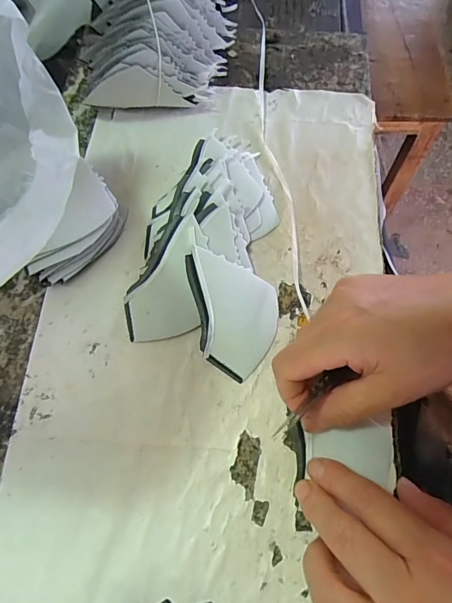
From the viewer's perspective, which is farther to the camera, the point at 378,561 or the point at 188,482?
the point at 188,482

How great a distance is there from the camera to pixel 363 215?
13.19 inches

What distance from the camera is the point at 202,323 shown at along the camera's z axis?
0.287 meters

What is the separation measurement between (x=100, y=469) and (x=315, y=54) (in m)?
0.425

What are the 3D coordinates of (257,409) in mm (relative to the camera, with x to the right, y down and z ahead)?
(21, 73, 273)

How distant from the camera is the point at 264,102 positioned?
15.19 inches

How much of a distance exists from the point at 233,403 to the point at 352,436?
0.080 m

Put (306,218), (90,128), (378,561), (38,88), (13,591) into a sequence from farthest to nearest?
(90,128), (306,218), (38,88), (13,591), (378,561)

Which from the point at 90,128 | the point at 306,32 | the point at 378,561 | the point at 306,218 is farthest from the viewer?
the point at 306,32

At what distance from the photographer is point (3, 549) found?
9.48 inches

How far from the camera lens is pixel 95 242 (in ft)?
1.002

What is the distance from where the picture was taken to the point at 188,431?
268mm

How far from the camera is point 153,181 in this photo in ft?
1.146

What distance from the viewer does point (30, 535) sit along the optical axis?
0.799ft

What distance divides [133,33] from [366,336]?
0.295 metres

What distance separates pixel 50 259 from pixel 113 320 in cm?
6.2

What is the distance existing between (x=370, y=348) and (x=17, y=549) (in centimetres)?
23.5

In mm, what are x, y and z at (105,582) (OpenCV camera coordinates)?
(-69, 162, 235)

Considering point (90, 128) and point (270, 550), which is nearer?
point (270, 550)

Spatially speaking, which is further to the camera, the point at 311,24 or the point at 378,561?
the point at 311,24

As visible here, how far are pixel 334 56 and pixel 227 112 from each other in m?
0.134

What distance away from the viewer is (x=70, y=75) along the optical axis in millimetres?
401

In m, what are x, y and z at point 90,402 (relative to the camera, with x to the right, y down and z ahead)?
(-0.092, 0.068, 0.276)
